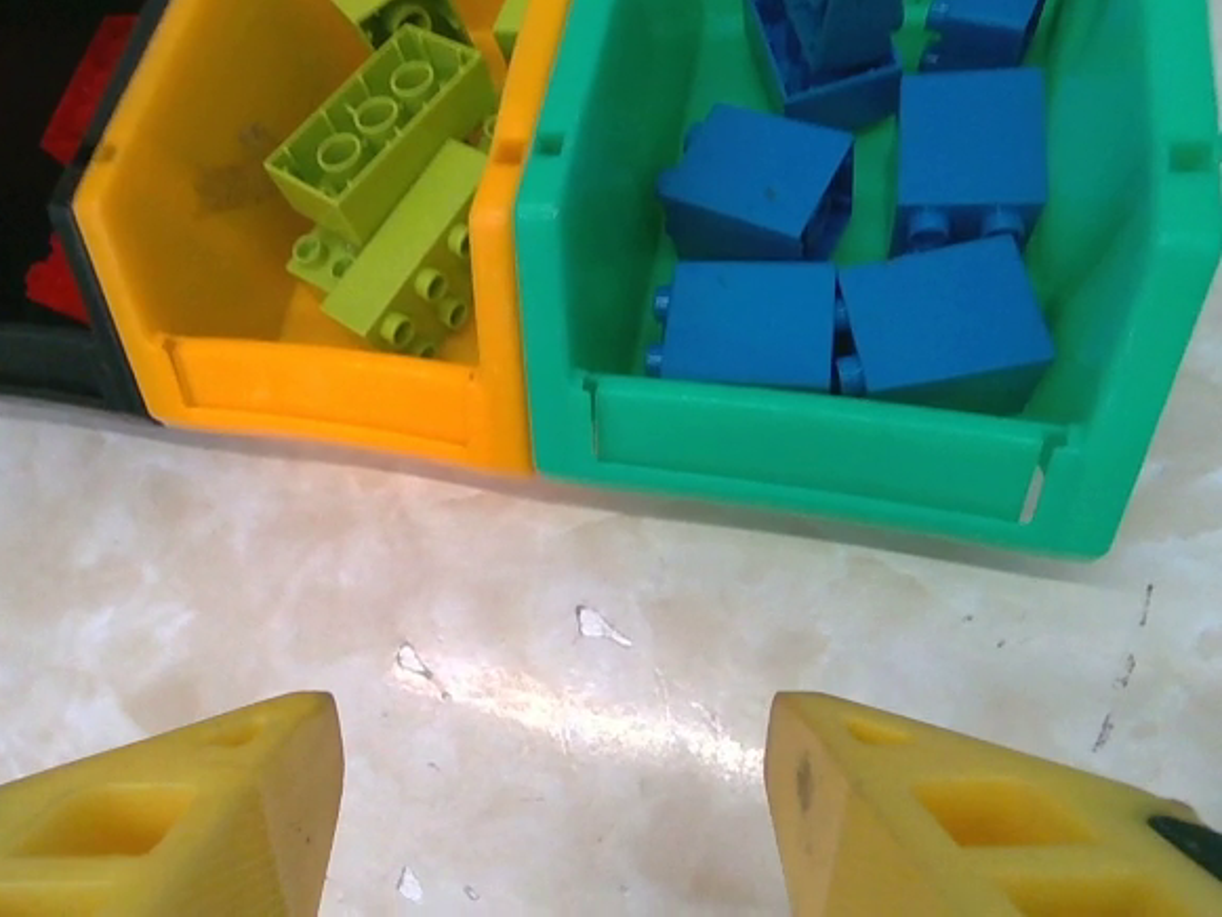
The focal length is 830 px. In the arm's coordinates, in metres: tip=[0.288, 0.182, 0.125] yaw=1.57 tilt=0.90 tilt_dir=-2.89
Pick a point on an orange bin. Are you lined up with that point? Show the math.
Orange bin: pixel (308, 381)
Going straight down, the gripper lands at: (703, 757)
Error right in the image ~ -0.089 m
Error up in the image ~ 0.092 m
Image right, in the arm's axes = (cos(yaw), sin(yaw)) = (cos(1.57), sin(1.57)) = (0.001, 1.000)
Image up, in the arm's axes = (-sin(yaw), cos(yaw)) = (-1.000, 0.001)
Move = error right * image right + error up * image up = -0.089 * (0.001, 1.000) + 0.092 * (-1.000, 0.001) = (-0.092, -0.089) m
Goal = tip + move = (0.288, 0.182) + (-0.092, -0.089) = (0.196, 0.093) m
Distance to move = sqrt((-0.092)**2 + (-0.089)**2) = 0.128 m
Lined up (within 0.02 m)? 0.128 >= 0.02, so no
